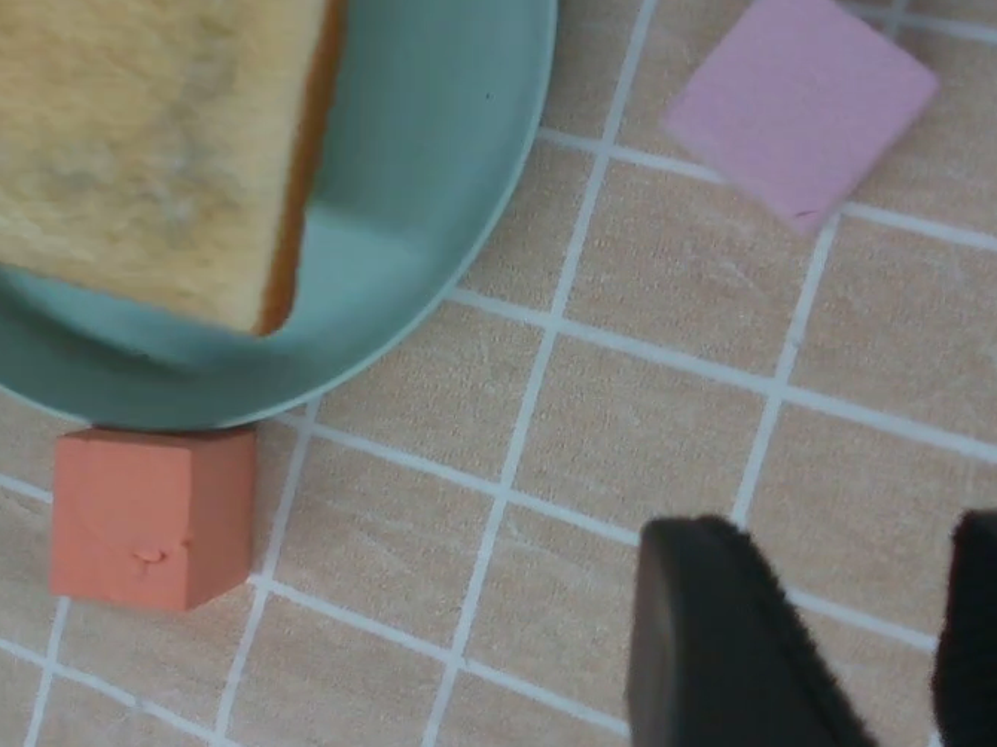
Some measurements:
**Is the pink cube located at (802, 97) more than 0.57 in in width?**
Yes

**Of the light blue plate located at (109, 362) and the pink cube located at (802, 97), which one is farther from the camera?**
The light blue plate

